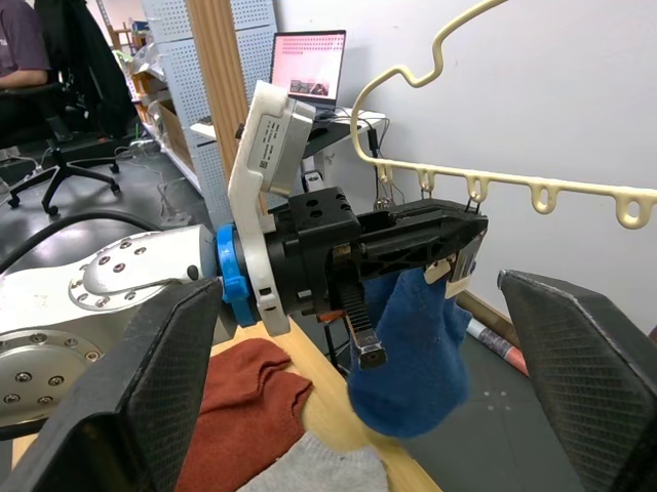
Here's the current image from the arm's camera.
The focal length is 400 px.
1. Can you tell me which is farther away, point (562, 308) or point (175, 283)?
point (175, 283)
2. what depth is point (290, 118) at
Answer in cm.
approximately 16.0 centimeters
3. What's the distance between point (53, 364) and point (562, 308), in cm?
approximately 19.1 centimeters
